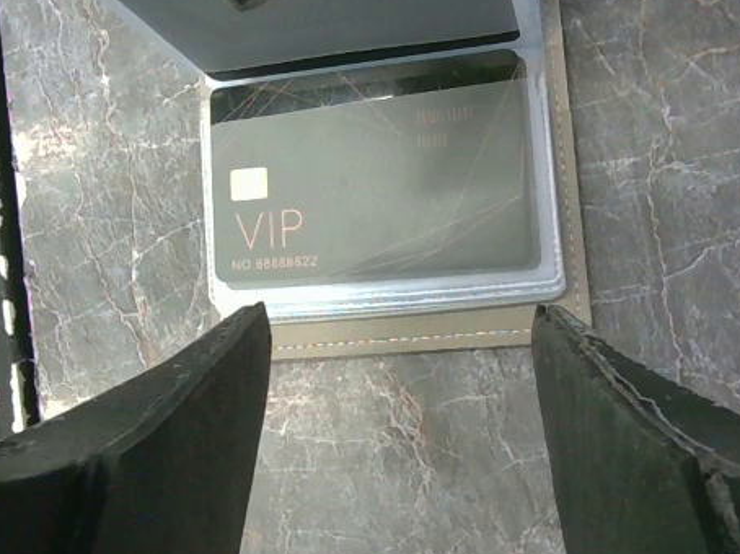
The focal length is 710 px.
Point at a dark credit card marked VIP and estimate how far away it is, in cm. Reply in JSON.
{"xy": [369, 157], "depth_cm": 18.2}
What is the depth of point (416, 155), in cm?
17.8
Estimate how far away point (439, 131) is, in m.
0.177
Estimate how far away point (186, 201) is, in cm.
21.0
